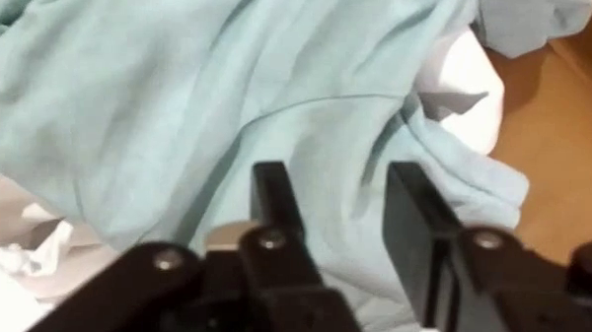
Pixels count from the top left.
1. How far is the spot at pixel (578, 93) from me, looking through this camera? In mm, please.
420 millimetres
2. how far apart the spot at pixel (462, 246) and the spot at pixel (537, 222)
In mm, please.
285 millimetres
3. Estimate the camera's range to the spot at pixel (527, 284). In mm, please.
117 millimetres
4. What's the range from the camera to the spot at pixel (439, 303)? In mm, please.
144 millimetres
